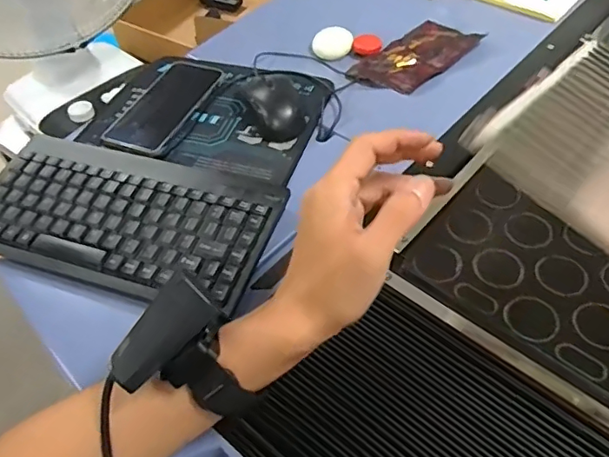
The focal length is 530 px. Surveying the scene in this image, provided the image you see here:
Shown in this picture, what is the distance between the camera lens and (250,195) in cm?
51.0

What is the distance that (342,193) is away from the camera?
1.043 feet

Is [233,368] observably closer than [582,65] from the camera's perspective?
Yes

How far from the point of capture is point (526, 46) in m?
0.697

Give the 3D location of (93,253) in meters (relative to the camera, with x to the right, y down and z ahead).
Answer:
(-0.185, 0.022, 0.465)

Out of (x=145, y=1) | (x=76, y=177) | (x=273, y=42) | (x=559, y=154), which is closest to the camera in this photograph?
(x=559, y=154)

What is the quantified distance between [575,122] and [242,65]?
1.340ft

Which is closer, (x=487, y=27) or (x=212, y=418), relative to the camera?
(x=212, y=418)

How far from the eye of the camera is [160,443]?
1.107ft

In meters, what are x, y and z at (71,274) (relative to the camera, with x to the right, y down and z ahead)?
(-0.200, 0.039, 0.457)

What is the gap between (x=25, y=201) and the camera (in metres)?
0.512

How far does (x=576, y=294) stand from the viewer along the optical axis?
44.5 centimetres

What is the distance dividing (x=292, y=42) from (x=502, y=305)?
1.558ft

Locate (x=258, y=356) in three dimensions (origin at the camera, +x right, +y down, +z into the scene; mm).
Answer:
(-28, 78, 326)

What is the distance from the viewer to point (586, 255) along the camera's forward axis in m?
0.469

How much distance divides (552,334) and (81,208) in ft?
1.402

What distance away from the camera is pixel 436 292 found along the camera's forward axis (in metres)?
0.458

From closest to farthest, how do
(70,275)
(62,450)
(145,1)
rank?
(62,450) → (70,275) → (145,1)

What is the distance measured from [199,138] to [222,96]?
76mm

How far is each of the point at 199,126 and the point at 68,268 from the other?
0.233 m

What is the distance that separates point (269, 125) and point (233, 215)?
0.148 meters

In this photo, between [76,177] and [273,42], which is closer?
[76,177]

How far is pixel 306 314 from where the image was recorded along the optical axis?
0.318 meters
